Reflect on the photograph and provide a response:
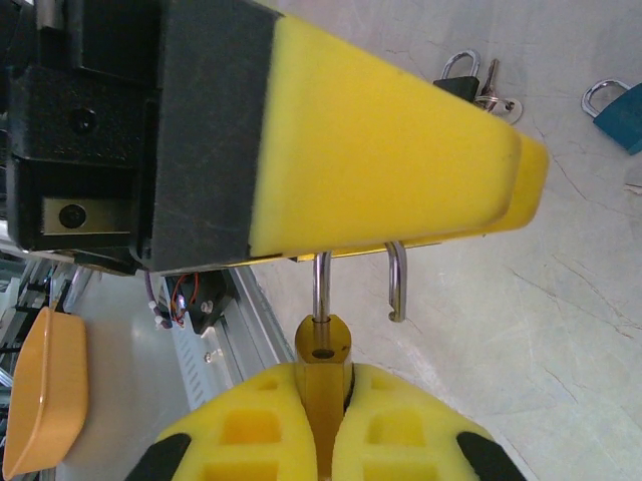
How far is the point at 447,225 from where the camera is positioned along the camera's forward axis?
0.058 m

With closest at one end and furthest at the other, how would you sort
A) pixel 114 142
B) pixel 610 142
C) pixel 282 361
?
pixel 114 142 < pixel 610 142 < pixel 282 361

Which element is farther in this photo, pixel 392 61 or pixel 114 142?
pixel 392 61

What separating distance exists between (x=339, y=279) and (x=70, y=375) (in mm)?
515

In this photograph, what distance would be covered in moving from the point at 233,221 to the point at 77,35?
0.183 ft

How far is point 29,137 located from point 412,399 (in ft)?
0.301

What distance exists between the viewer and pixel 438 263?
9.54 inches

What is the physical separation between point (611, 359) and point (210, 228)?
188 millimetres

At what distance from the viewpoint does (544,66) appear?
0.227 meters

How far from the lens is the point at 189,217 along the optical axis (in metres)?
0.068

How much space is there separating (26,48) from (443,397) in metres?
0.240

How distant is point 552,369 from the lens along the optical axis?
0.607 feet

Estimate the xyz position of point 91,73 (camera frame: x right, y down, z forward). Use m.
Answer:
(-0.047, -0.035, 0.081)

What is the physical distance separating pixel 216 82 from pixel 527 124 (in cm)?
21.8

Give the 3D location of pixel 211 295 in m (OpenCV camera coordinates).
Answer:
(-0.107, 0.054, 0.402)

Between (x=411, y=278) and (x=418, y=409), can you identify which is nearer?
(x=418, y=409)

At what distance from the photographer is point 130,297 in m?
0.584

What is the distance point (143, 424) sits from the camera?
1.480 feet

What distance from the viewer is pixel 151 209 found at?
3.78 inches

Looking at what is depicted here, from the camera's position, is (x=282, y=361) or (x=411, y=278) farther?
(x=282, y=361)

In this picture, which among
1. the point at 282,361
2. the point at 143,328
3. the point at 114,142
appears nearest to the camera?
the point at 114,142

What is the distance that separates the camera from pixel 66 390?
56.7 centimetres

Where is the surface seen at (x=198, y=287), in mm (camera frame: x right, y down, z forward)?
(-127, 49, 423)
